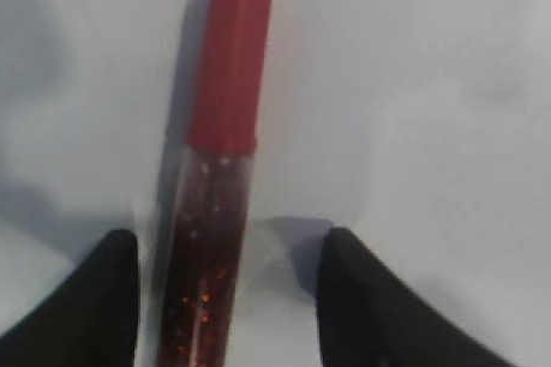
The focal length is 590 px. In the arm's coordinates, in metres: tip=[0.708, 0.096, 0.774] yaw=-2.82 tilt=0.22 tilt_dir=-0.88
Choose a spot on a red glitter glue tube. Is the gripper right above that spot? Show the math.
Red glitter glue tube: pixel (211, 200)
Spot straight below the gripper: (227, 270)
Gap right in the picture ~ -0.002 m
Gap up in the picture ~ 0.015 m
Picture right, in the arm's axes = (cos(yaw), sin(yaw)) = (cos(-2.82), sin(-2.82)) = (-0.949, -0.316)
Picture up, in the arm's axes = (-sin(yaw), cos(yaw)) = (0.316, -0.949)
Move = gap right * picture right + gap up * picture up = -0.002 * (-0.949, -0.316) + 0.015 * (0.316, -0.949) = (0.007, -0.014) m
Target = tip + move = (0.708, 0.096) + (0.007, -0.014) = (0.715, 0.082) m
Distance to move = sqrt(0.007**2 + (-0.014)**2) = 0.016 m
Lined up (within 0.02 m)? 0.016 < 0.02, so yes
